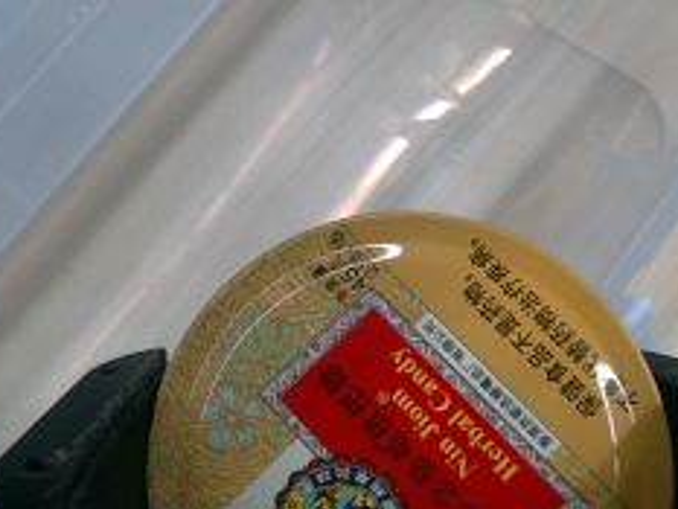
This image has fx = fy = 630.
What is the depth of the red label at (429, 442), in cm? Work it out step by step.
Real span ~ 1.4 cm
Edges: (393, 479), (471, 401)
Apparent span = sqrt((471 - 393)**2 + (479 - 401)**2) = 110 px
Depth = focal length * real span / apparent span = 630 * 1.4 / 110 = 8.0 cm
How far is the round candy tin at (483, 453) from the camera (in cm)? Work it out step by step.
Real span ~ 6.6 cm
Edges: (152, 458), (667, 451)
Apparent span = sqrt((667 - 152)**2 + (458 - 451)**2) = 515 px
Depth = focal length * real span / apparent span = 630 * 6.6 / 515 = 8.1 cm
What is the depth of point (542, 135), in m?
0.263
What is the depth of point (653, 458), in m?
0.080
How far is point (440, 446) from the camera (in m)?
0.079
